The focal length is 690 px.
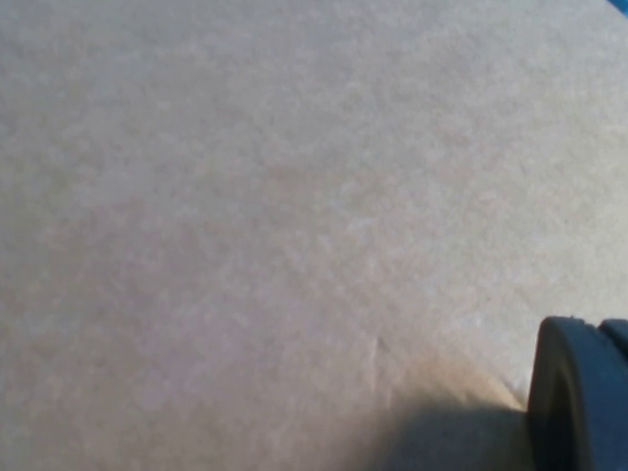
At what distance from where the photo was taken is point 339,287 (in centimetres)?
11.6

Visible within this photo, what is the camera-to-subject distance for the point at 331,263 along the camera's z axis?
11.8cm

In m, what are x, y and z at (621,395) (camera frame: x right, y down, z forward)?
(0.037, 0.019, 0.085)

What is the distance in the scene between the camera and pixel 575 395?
8.5cm

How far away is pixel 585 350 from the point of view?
10.0cm

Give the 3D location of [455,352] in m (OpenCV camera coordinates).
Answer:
(0.024, 0.020, 0.117)

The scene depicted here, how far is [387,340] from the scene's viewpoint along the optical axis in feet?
0.37

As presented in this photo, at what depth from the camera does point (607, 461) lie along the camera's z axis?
6.4 centimetres

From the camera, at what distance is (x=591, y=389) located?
0.283ft

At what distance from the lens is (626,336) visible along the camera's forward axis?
4.18 inches

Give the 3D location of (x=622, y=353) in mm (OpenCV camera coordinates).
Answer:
(45, 17, 102)

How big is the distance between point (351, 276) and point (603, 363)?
42mm

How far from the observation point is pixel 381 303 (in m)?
0.12
